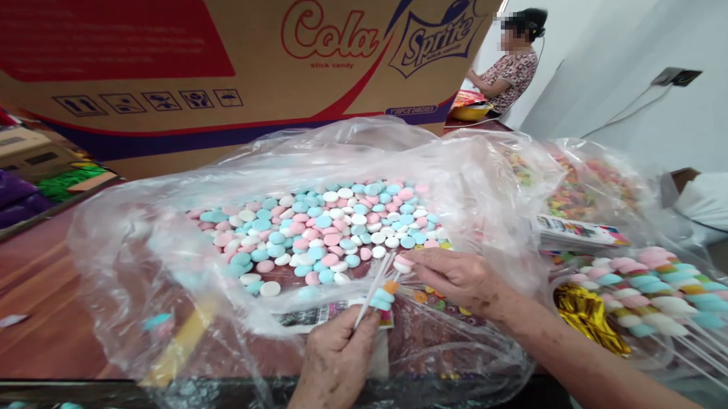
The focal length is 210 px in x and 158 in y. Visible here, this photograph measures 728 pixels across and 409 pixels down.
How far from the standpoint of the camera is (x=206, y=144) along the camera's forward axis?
0.40 metres

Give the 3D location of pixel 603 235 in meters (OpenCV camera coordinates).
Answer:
(0.388, 0.067, 0.320)

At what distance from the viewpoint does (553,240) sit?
12.71 inches

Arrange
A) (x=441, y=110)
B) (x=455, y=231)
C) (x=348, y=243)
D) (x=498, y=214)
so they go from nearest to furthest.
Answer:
(x=498, y=214) < (x=455, y=231) < (x=348, y=243) < (x=441, y=110)

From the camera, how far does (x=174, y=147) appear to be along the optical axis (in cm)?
39.5

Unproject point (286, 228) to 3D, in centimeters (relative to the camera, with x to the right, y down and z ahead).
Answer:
(-12.4, 5.1, 34.9)

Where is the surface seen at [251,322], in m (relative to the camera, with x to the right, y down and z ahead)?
(-0.123, 0.172, 0.244)

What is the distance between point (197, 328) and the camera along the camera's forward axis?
0.853 feet

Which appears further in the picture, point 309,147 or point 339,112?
point 339,112

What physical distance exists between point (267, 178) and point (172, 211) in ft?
0.61

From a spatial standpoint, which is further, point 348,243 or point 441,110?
point 441,110

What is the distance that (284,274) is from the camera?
1.083ft

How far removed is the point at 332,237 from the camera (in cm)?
34.7

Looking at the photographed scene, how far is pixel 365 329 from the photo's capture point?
0.719 ft

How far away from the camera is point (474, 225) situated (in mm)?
293

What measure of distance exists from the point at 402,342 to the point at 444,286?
0.371ft

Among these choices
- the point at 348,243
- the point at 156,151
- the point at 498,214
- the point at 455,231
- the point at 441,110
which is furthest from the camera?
the point at 441,110

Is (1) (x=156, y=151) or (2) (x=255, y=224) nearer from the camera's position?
(2) (x=255, y=224)

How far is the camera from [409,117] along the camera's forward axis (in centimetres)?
49.2

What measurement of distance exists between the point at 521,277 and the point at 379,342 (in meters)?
0.20

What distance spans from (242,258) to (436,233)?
0.30 metres

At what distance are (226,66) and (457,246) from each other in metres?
0.47

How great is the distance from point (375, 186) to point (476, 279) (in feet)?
0.75
